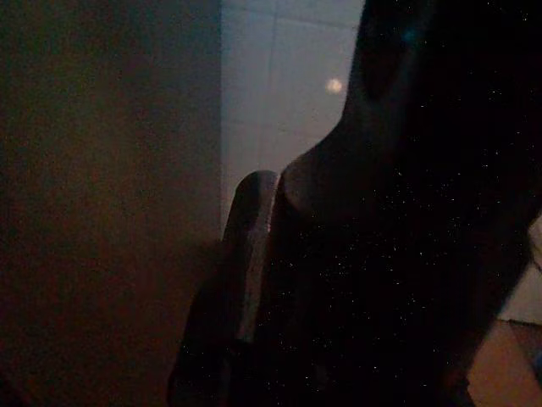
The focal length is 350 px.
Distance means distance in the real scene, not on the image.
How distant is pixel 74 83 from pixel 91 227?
0.384ft

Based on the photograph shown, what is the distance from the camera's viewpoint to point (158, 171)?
0.428 meters

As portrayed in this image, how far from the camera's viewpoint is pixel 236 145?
790 mm

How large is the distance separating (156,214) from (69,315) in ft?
0.576

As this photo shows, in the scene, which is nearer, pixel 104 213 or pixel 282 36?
pixel 104 213

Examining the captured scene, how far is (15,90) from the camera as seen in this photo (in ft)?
0.644

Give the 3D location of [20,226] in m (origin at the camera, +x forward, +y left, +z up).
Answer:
(0.215, 0.157, -0.015)

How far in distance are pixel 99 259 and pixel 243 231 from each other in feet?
0.949

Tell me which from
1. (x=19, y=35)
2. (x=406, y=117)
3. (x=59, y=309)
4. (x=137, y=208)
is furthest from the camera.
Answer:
(x=137, y=208)

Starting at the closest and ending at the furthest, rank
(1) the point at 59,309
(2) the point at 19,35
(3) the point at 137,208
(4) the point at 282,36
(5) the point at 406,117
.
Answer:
(5) the point at 406,117 → (2) the point at 19,35 → (1) the point at 59,309 → (3) the point at 137,208 → (4) the point at 282,36

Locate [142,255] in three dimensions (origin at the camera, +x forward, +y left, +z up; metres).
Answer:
(0.413, 0.155, -0.063)

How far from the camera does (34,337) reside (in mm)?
242

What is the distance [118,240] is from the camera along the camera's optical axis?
34.3 cm

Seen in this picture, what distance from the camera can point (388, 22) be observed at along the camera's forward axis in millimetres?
81

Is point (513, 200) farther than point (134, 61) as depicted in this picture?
No

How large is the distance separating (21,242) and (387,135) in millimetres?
234

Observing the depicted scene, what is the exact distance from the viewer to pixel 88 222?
0.287 metres

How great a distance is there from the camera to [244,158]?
80.9cm

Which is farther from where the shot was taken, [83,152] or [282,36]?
[282,36]

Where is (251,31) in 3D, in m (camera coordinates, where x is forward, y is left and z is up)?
(0.643, 0.038, 0.320)

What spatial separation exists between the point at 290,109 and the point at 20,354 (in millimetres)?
614

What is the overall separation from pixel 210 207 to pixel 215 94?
24.2cm

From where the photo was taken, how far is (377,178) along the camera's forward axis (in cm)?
5.5
